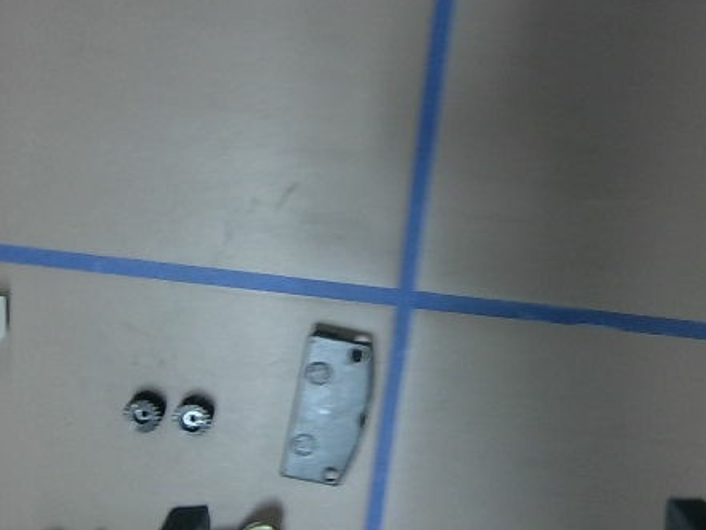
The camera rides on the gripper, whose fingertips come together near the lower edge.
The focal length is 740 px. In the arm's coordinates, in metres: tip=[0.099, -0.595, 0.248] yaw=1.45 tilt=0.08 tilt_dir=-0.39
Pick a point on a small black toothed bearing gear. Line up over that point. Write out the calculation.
Small black toothed bearing gear: pixel (144, 409)
Where the gripper would land: (411, 268)
Gap right in the picture ≈ -0.153 m
Gap up in the picture ≈ -0.079 m
Picture right, in the arm's axes = (cos(yaw), sin(yaw)) = (cos(1.45), sin(1.45)) = (0.121, 0.993)
Picture up, in the arm's axes = (-sin(yaw), cos(yaw)) = (-0.993, 0.121)
Move = gap right × picture right + gap up × picture up = -0.153 × (0.121, 0.993) + (-0.079) × (-0.993, 0.121) = (0.060, -0.161) m
New position = tip + move = (0.099, -0.595) + (0.060, -0.161) = (0.159, -0.756) m
Distance to move = √(0.060² + (-0.161)²) = 0.172 m
Lined up before the move (within 0.02 m)? 0.172 ≥ 0.02, so no
